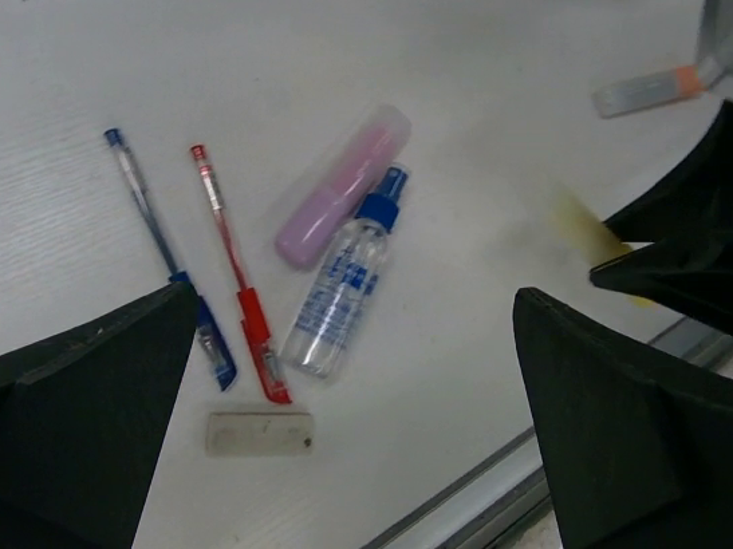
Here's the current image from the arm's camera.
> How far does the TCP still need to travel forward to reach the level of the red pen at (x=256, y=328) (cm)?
5.6 centimeters
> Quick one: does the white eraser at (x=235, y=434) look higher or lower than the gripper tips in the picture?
lower
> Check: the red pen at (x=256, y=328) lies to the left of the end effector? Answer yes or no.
yes
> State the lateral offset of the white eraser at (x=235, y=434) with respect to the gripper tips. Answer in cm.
left by 6.3 centimeters
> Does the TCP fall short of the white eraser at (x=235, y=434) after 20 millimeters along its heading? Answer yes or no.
no
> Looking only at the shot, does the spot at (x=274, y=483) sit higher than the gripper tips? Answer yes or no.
no
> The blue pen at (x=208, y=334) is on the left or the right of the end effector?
left
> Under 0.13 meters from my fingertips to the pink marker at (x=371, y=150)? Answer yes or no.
no
